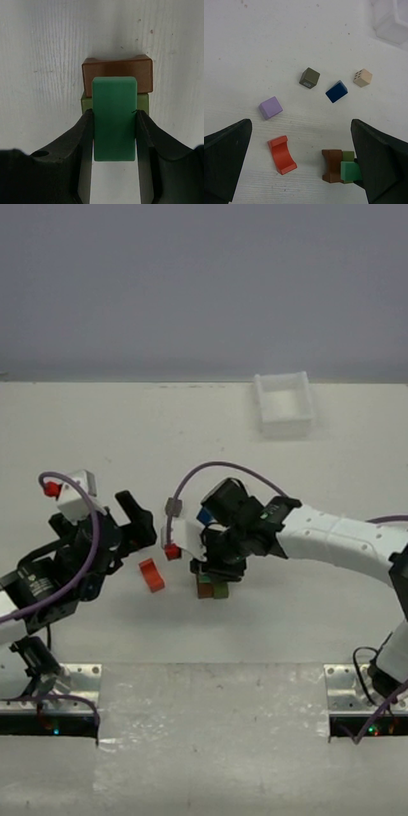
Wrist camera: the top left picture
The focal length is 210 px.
closer to fingertips, the green bar near <114, 117> vs the brown block near <117, 71> - The green bar.
the olive block near <142, 102> forward distance from tips along the tool axis - 2.2 cm.
left or right from the fingertips to the olive block near <142, 102> - Right.
